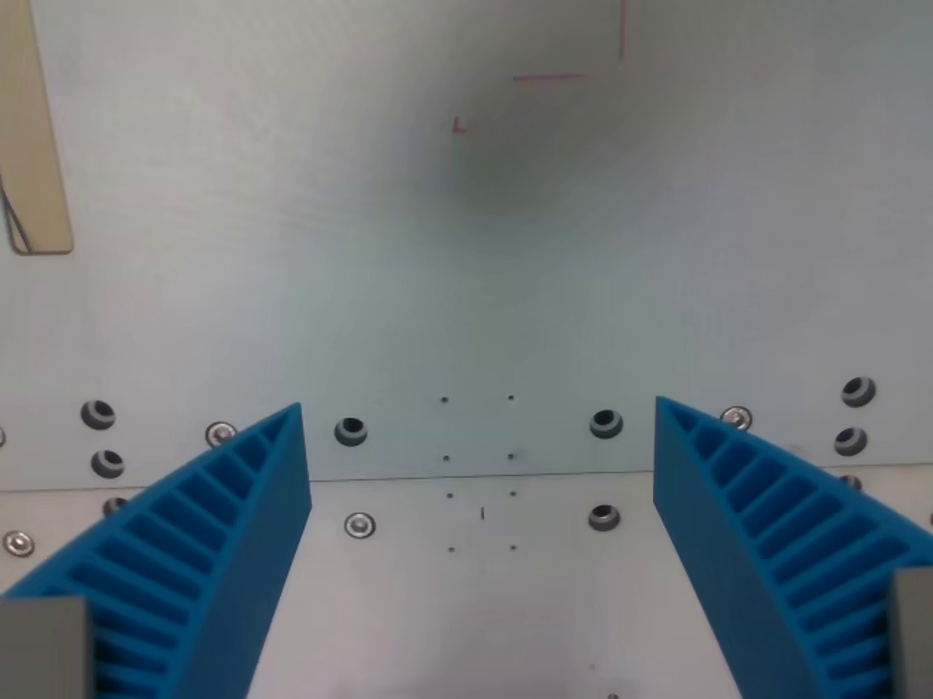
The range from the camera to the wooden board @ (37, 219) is 43.5 centimetres.
